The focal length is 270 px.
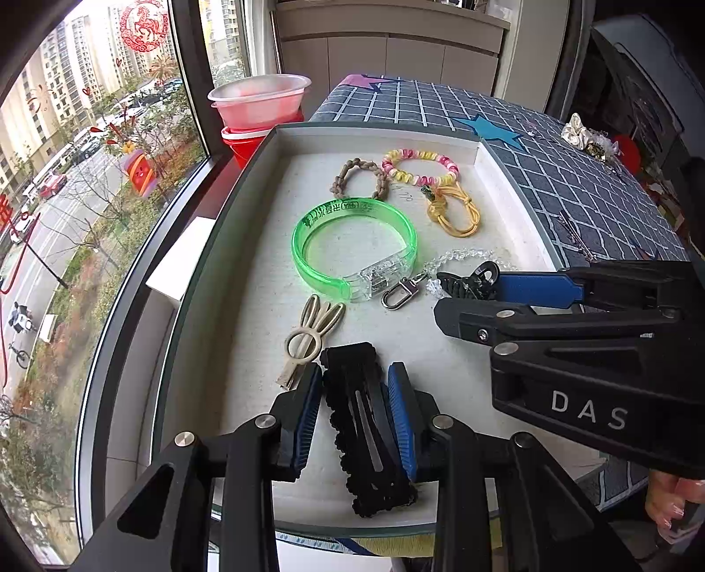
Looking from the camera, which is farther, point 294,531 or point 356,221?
point 356,221

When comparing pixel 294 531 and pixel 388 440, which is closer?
pixel 294 531

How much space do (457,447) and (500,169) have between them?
223 millimetres

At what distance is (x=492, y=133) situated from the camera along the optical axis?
308 millimetres

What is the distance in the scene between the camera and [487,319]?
0.097 metres

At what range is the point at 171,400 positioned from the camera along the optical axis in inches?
3.76

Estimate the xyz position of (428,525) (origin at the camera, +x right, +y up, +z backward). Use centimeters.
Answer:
(2.8, -8.5, -7.4)

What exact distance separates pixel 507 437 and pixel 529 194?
239 millimetres

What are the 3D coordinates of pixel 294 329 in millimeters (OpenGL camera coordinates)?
(-33, -15, -143)

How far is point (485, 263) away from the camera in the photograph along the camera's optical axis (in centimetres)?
14.0

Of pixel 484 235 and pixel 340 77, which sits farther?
pixel 340 77

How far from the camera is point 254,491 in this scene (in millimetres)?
49

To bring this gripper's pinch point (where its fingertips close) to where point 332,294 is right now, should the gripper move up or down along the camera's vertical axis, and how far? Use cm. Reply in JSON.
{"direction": "up", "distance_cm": 3.8}

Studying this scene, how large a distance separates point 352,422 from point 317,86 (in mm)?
1560

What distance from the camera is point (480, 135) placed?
11.66 inches

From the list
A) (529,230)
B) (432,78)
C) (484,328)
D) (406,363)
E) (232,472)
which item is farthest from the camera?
(432,78)

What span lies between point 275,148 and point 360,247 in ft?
0.473

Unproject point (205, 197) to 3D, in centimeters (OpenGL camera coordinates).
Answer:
(-59.9, 41.4, -90.9)

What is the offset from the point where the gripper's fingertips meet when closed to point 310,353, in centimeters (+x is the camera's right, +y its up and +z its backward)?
(-2.3, 0.8, -0.5)

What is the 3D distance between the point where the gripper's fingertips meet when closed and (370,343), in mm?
18

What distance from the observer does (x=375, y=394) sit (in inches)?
4.62

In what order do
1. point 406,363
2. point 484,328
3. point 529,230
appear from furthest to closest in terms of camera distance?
point 529,230, point 406,363, point 484,328

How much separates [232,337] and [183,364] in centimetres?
3.6

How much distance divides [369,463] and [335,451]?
0.019m

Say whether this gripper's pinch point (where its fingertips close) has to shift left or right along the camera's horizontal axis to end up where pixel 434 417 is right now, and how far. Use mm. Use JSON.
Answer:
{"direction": "right", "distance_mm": 26}

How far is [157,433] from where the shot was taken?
0.082 metres

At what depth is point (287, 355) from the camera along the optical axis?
134 mm
